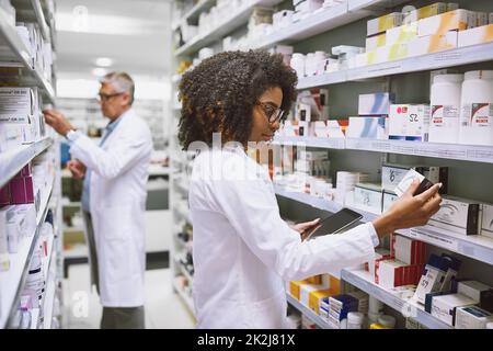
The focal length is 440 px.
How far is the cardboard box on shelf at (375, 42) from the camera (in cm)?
174.1
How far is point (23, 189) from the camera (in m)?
1.498
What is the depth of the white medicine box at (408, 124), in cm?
155.8
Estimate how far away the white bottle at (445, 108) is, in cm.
140.1
